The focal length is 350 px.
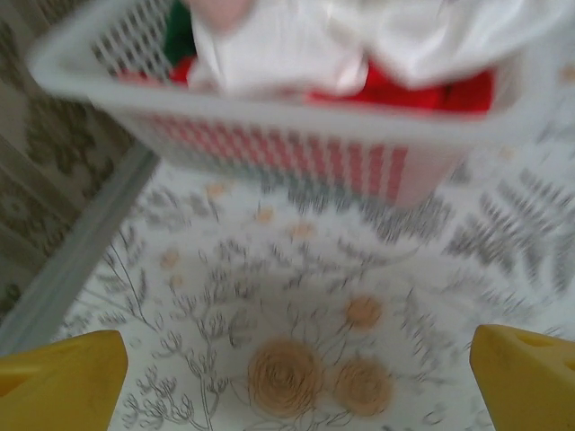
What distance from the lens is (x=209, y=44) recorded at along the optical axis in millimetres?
190

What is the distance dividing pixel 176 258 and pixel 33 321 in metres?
0.10

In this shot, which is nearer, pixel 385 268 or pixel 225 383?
pixel 225 383

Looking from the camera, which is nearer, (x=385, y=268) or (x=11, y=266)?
(x=385, y=268)

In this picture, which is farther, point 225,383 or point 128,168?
point 128,168

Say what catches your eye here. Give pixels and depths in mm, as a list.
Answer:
- tub [296, 112]: 149 mm

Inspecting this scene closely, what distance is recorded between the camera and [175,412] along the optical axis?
0.588 feet

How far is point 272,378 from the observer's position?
0.18m

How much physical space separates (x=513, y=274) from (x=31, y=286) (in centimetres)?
33.3

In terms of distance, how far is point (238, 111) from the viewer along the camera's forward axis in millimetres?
157

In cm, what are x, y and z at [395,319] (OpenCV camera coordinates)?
(5.8, 5.7, 19.3)

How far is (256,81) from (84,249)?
18.6 centimetres

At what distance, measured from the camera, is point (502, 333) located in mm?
81

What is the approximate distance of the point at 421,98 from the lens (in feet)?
0.59

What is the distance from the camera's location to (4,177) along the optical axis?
261 mm

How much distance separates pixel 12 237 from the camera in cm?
27.2

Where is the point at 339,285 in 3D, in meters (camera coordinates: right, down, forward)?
(0.029, 0.041, 0.209)

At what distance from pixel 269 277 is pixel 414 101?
0.425ft
